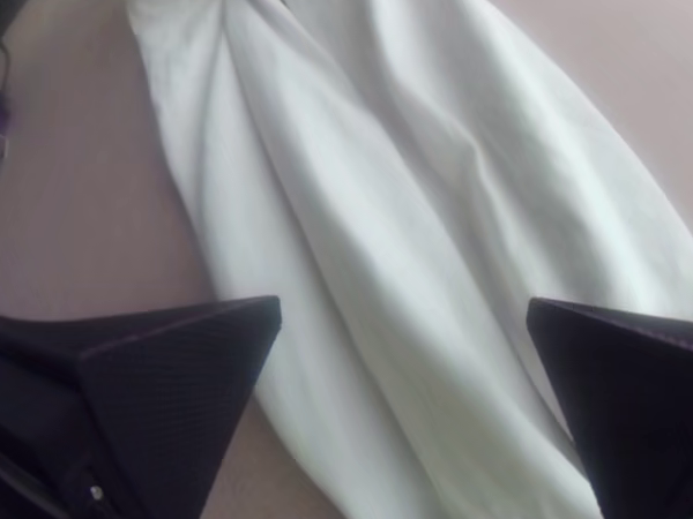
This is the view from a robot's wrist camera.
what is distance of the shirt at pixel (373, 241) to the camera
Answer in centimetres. 14.5 cm
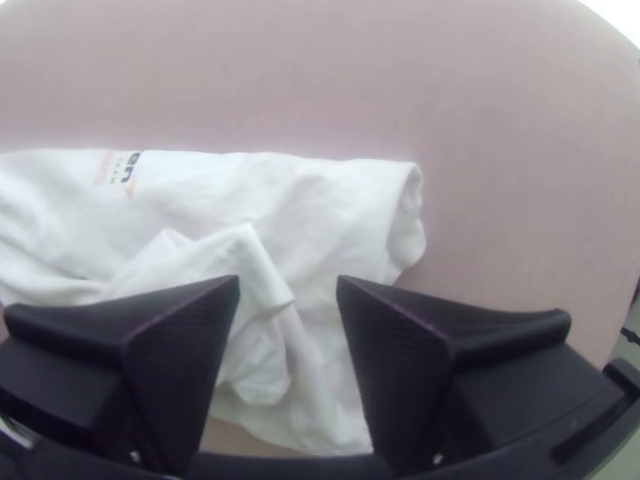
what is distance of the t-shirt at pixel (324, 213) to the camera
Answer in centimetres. 12.5 cm
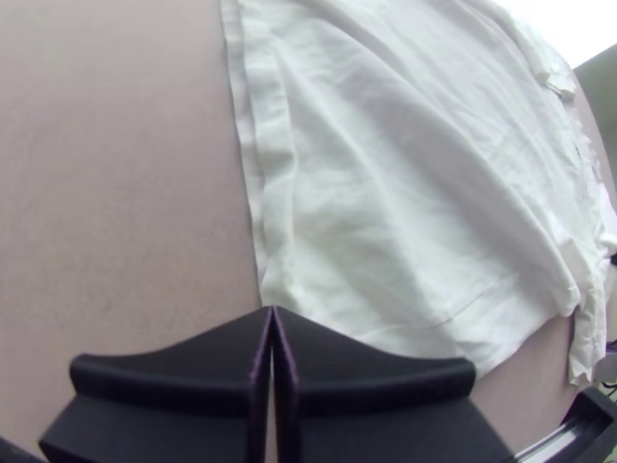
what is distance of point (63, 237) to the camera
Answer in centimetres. 10.9 cm
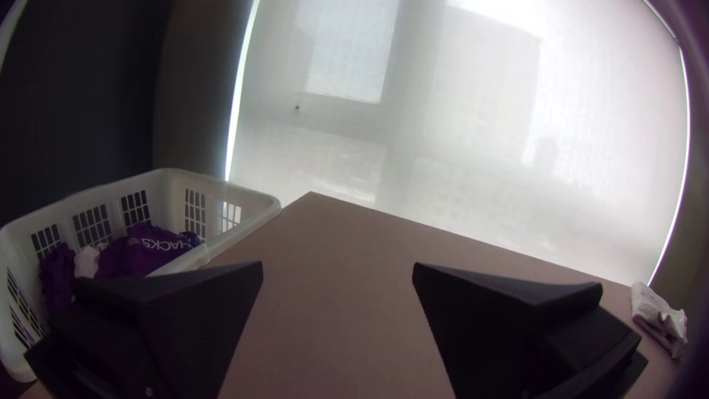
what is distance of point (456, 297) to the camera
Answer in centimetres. 7.3 cm
